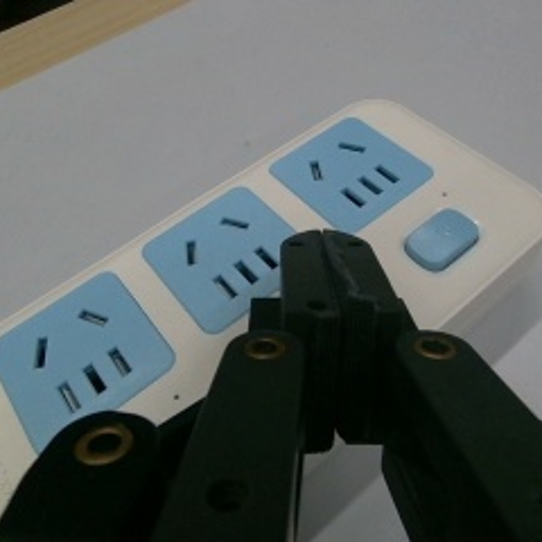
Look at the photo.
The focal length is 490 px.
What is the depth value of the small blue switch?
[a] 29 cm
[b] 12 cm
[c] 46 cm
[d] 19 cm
b
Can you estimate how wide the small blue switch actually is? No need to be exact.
1 cm.
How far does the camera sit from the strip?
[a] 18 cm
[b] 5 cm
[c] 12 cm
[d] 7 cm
c
